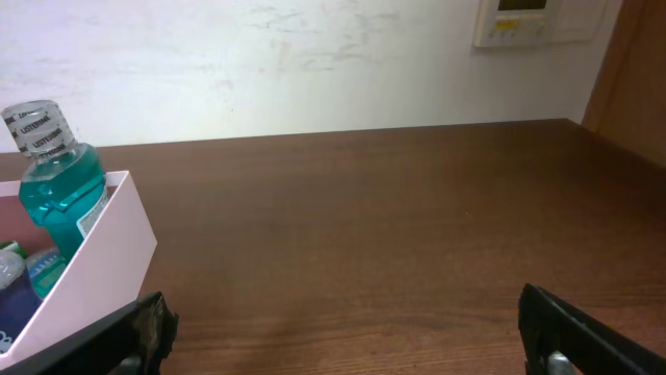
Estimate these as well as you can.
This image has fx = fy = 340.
The mouthwash bottle is located 24 cm from the end effector's fingertips.
